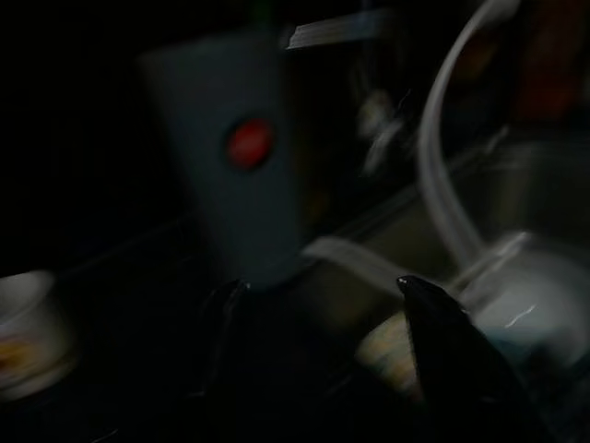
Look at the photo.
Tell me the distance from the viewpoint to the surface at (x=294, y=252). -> Estimated at 15.4 inches.
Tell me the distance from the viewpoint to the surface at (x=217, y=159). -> Estimated at 12.1 inches.
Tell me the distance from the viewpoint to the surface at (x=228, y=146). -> Estimated at 12.0 inches.
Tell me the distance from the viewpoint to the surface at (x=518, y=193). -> Estimated at 23.4 inches.
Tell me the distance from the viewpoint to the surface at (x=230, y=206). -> Estimated at 13.2 inches.
